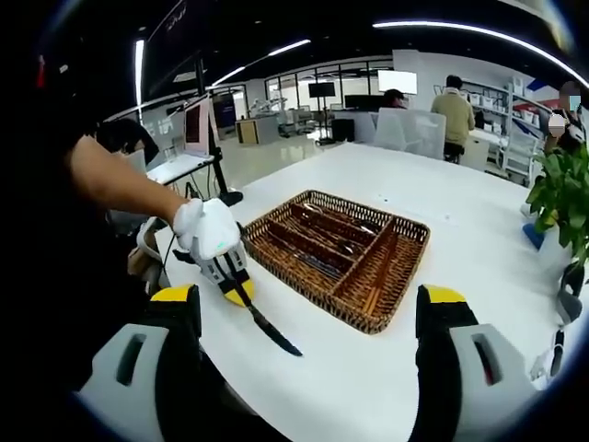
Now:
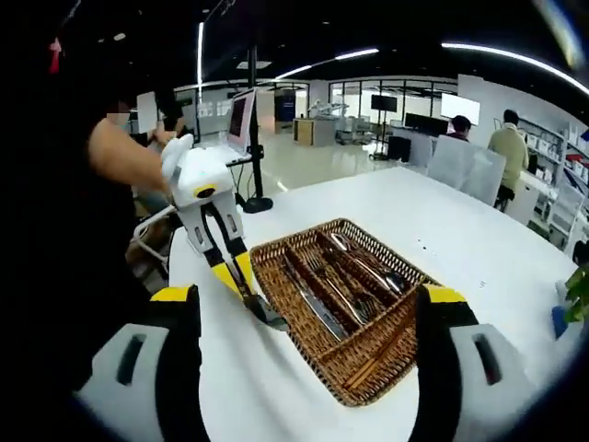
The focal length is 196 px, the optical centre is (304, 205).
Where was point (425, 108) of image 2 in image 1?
[363, 87]
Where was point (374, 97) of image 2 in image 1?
[310, 85]
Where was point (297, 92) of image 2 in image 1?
[234, 95]
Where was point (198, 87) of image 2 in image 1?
[138, 108]
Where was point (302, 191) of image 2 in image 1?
[264, 180]
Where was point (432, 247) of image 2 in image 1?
[392, 198]
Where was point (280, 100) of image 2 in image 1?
[219, 106]
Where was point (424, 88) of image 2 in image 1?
[360, 69]
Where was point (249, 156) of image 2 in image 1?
[212, 157]
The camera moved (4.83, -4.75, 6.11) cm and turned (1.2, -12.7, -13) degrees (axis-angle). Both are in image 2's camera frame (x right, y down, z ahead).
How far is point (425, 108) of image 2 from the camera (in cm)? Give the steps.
In image 1: (363, 87)
Lens distortion: too large to triangulate
Depth ≈ 433.3 cm
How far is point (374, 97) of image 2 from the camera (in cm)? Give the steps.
In image 1: (310, 85)
Lens distortion: too large to triangulate
Depth ≈ 380.2 cm
